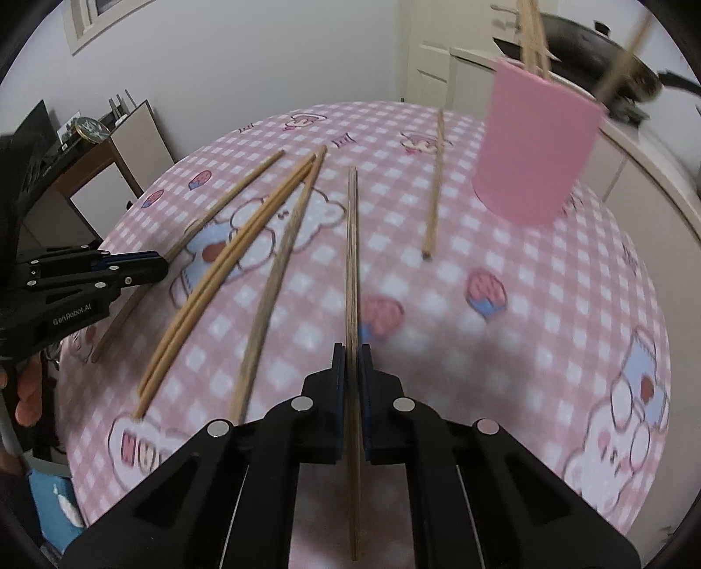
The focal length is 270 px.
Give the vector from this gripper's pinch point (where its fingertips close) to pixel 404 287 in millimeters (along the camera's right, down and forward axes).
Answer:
(29, -35, 18)

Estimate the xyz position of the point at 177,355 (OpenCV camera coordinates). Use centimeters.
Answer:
(-10.2, 4.2, 13.4)

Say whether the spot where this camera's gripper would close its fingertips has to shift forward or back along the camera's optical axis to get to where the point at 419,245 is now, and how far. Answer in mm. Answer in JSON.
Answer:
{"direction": "forward", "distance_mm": 34}

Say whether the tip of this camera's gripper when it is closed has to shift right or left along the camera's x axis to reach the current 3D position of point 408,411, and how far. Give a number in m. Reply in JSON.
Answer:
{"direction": "right", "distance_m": 0.017}

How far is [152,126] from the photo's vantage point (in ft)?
2.84

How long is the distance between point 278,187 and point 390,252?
0.349ft

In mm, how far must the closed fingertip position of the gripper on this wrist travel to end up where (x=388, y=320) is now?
28

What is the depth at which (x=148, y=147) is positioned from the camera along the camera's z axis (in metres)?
0.82

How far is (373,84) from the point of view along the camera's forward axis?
51.03 inches

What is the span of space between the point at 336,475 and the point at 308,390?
4.9cm

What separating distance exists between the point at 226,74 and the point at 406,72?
0.98 meters

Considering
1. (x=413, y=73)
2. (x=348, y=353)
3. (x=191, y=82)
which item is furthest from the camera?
(x=413, y=73)

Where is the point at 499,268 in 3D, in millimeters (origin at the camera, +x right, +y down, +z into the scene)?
(93, -10, 149)

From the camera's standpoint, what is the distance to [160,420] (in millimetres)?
113

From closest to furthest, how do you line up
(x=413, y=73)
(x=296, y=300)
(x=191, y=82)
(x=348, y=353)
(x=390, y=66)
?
(x=348, y=353) < (x=296, y=300) < (x=191, y=82) < (x=413, y=73) < (x=390, y=66)

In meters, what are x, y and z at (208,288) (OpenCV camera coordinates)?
(-0.088, 0.002, 0.154)

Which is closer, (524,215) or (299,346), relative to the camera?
(299,346)

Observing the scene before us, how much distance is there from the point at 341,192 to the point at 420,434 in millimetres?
174

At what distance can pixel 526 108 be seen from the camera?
10.4cm

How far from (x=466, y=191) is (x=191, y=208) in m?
0.24

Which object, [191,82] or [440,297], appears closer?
[440,297]

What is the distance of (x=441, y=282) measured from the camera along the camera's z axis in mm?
148

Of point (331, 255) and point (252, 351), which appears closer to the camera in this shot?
point (252, 351)

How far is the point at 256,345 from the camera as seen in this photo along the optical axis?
5.31 inches

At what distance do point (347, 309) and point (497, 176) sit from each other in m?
0.14

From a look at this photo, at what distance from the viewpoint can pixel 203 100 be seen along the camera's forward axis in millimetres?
1008

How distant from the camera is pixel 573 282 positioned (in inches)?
5.40
